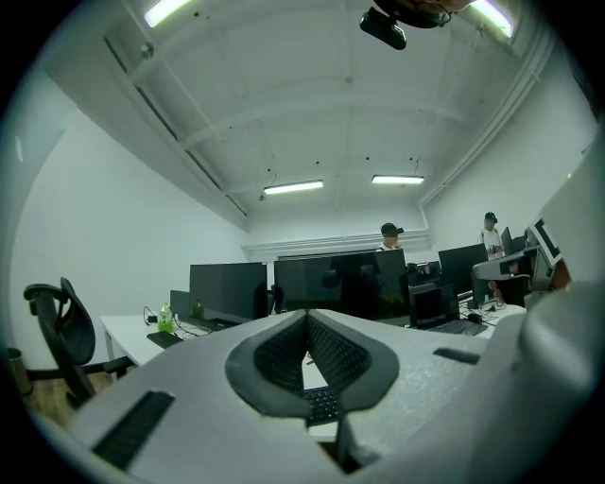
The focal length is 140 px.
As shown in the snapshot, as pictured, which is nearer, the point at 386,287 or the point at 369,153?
the point at 386,287

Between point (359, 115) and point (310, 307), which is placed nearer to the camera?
point (310, 307)

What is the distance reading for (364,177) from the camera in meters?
3.10

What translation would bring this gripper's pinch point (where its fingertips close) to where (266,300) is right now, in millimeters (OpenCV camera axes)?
(-193, 240, 545)

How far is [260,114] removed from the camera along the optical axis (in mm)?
1691

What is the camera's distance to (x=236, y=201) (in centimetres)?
383.9

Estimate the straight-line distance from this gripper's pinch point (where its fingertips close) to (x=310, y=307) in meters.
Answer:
0.55

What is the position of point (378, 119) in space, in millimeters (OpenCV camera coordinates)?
(1286, -2085, 1863)

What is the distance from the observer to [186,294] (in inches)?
33.82

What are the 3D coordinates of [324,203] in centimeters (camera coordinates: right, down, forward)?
(59.6, -105.2, 402.6)

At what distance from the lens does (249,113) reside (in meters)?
1.65

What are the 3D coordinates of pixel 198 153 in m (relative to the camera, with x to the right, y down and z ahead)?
(-2.151, -1.776, 2.274)

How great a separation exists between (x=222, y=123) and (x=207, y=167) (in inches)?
49.39

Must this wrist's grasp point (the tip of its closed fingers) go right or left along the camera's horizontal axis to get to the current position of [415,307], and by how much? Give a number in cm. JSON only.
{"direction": "right", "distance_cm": 60.4}

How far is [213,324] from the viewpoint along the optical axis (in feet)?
2.34

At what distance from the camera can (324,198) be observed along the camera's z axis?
3.93m

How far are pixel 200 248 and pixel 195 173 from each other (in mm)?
1508

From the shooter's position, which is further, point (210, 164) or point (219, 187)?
point (219, 187)

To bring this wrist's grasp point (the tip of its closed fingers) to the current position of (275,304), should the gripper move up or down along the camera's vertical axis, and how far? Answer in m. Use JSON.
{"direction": "down", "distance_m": 0.254}

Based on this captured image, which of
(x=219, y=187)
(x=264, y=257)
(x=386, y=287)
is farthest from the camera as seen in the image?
(x=264, y=257)

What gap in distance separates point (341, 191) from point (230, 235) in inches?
120.56

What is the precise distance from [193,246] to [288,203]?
2762mm

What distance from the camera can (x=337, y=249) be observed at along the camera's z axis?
3.69m

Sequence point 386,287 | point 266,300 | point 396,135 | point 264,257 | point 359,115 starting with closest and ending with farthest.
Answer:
point 386,287
point 266,300
point 359,115
point 396,135
point 264,257

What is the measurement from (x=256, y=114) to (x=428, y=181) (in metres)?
4.22

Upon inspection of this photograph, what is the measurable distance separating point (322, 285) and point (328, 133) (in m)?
2.68

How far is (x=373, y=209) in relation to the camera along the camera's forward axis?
3718 millimetres
